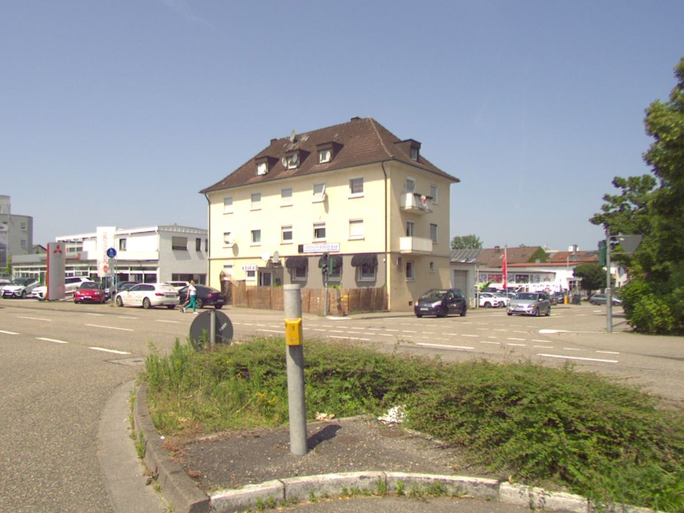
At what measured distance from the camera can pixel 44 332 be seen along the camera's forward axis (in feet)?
48.0

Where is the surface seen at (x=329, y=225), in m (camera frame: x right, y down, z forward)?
(-0.94, -2.16, 36.59)

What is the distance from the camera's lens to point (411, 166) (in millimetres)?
35218

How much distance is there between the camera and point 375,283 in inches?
1343

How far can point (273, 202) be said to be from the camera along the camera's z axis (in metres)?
39.9

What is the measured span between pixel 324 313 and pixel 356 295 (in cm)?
215

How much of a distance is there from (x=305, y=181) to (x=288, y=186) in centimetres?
172

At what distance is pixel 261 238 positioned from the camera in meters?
40.6

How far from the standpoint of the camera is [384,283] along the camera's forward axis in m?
33.8

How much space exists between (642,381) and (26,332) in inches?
606

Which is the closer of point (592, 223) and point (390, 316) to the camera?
point (390, 316)

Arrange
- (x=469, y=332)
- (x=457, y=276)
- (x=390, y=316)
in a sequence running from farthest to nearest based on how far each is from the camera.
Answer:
(x=457, y=276) > (x=390, y=316) > (x=469, y=332)

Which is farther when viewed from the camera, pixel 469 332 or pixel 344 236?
pixel 344 236

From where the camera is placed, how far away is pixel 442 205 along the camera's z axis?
131ft

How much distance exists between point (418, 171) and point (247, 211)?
563 inches

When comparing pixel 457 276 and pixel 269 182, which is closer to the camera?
pixel 269 182

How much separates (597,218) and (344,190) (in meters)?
18.3

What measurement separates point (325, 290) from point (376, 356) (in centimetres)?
1911

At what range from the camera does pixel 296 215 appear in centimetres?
3842

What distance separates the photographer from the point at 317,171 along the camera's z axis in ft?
123

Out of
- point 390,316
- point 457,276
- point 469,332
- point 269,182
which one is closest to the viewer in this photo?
point 469,332

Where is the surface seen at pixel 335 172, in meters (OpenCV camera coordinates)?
(-0.54, -5.70, 35.83)

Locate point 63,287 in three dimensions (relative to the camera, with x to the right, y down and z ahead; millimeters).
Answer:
(-20852, 2212, 35863)
